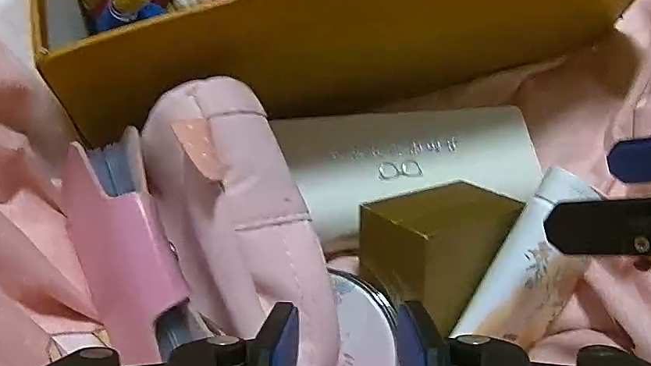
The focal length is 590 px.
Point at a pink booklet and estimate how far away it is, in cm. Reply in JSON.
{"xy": [122, 234], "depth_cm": 19.4}
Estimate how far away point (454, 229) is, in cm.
21.5
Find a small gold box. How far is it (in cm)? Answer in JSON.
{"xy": [433, 234], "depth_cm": 21.0}
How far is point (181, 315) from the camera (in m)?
0.192
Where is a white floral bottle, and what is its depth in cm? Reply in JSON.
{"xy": [535, 257], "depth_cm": 21.5}
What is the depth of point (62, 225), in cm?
23.8
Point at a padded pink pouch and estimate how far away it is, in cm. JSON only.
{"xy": [231, 186], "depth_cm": 19.5}
